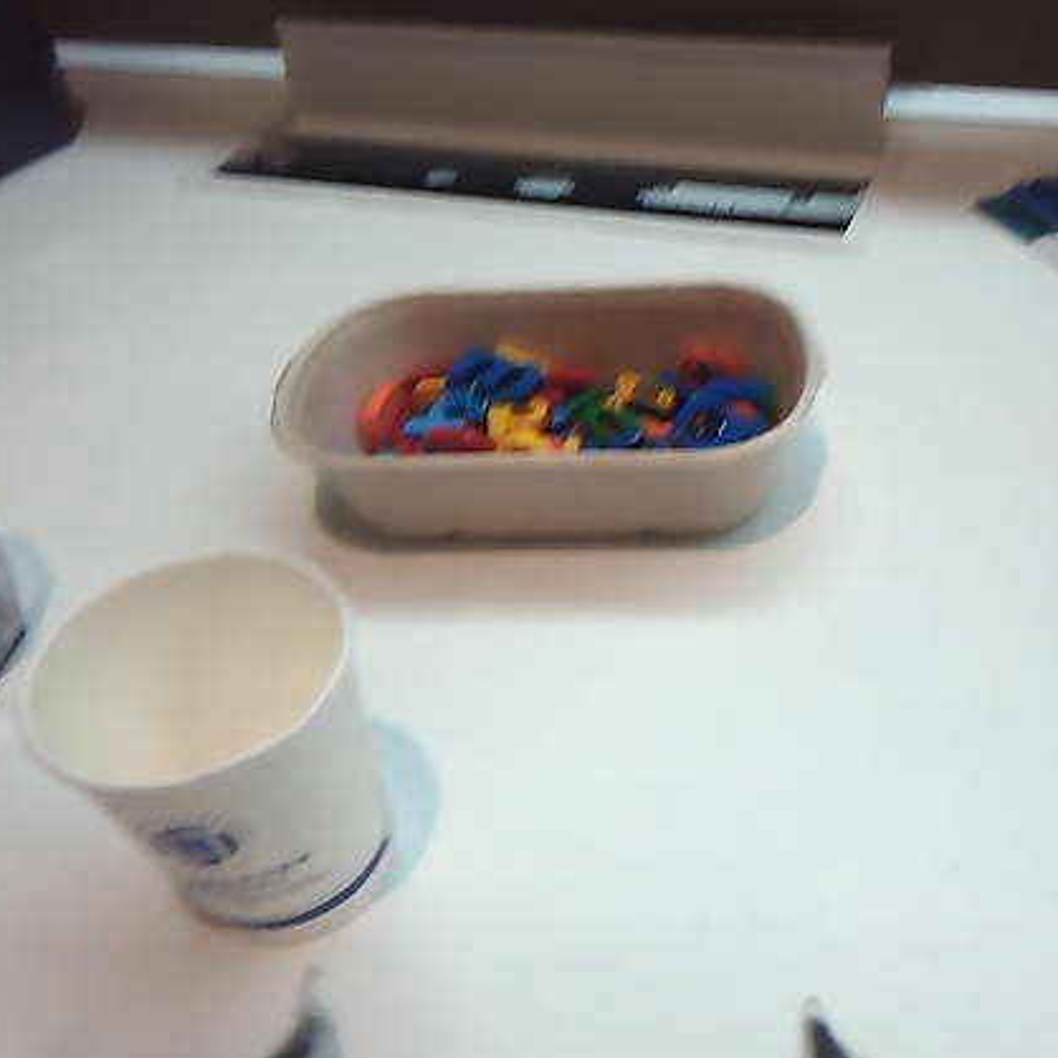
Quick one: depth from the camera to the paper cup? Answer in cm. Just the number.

30.4

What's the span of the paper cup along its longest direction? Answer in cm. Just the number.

9.2

